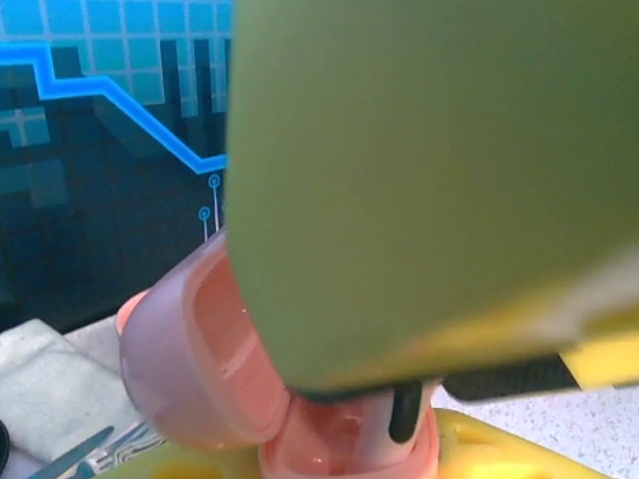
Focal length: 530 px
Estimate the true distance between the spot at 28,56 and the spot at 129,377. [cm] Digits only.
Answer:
53.1
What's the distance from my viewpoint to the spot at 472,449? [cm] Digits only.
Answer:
6.8
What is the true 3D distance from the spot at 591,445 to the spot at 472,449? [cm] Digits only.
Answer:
46.3
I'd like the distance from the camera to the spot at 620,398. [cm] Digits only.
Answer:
50.3
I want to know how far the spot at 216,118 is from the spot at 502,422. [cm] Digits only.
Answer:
47.0
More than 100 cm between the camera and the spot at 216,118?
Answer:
nope
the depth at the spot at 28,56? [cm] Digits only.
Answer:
49.3
